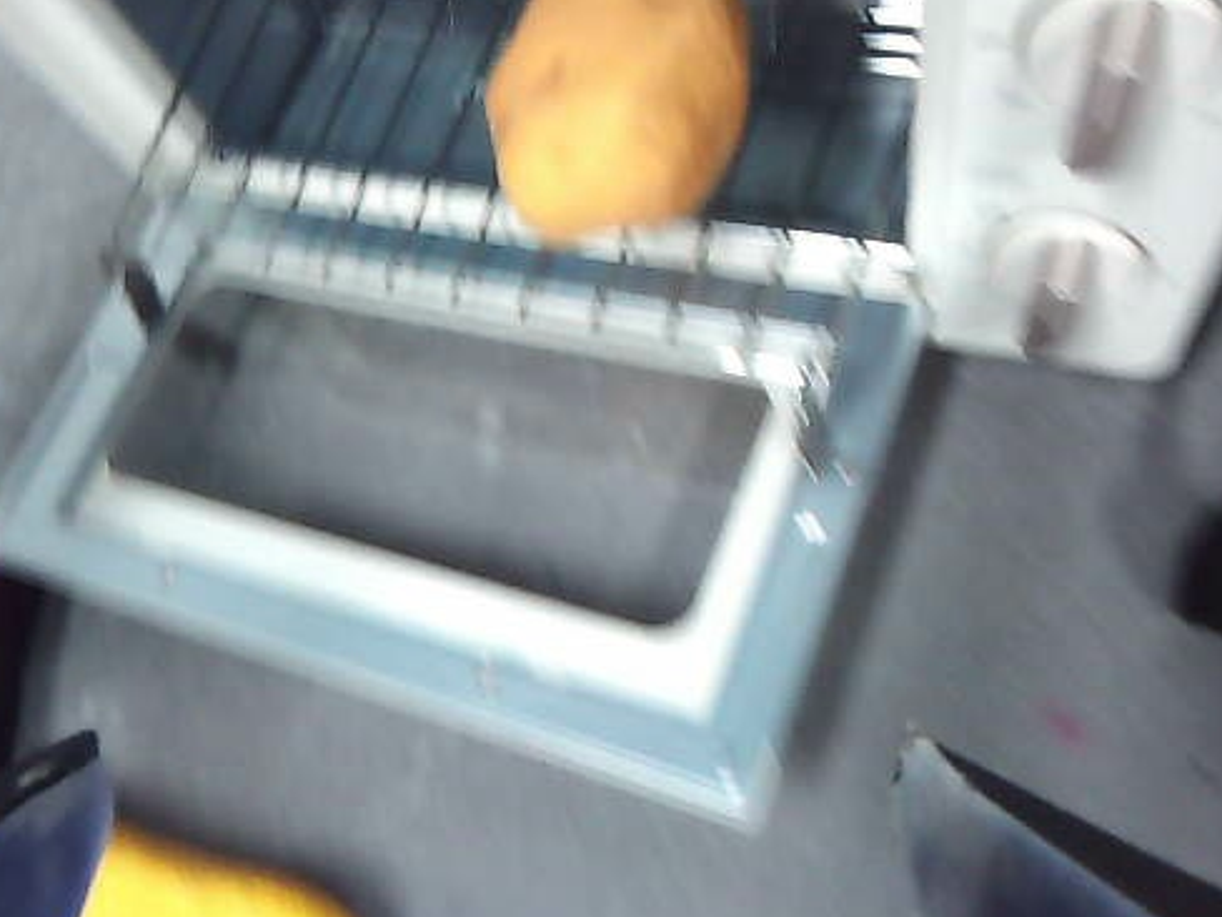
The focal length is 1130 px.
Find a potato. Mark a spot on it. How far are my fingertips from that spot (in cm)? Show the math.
Where the fingertips would meet: at (505, 760), depth: about 13.4 cm
Potato: at (622, 83), depth: about 27.4 cm
Forward = object depth - fingertip depth = 27.4 - 13.4 = 14.0 cm
Right of the fingertips: about 2.8 cm
Down from the fingertips: about -13.7 cm
Distance = sqrt(forward^2 + right^2 + down^2) = sqrt(14.0^2 + 2.8^2 + (-13.7)^2) = 19.8 cm
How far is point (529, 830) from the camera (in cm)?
35.8
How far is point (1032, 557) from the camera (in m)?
0.34
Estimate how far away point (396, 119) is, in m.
0.44
